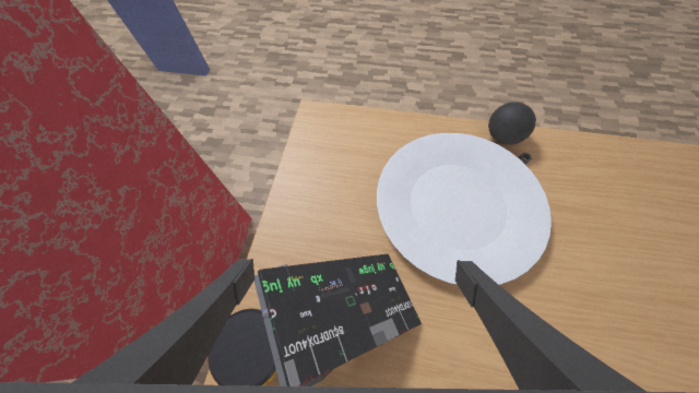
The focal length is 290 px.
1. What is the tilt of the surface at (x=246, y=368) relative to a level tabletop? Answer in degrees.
0
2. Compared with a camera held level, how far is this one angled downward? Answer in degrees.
63
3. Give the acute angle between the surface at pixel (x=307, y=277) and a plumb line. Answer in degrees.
45
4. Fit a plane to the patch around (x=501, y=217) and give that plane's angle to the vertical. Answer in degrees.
89
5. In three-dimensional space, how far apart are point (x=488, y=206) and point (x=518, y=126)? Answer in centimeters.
13
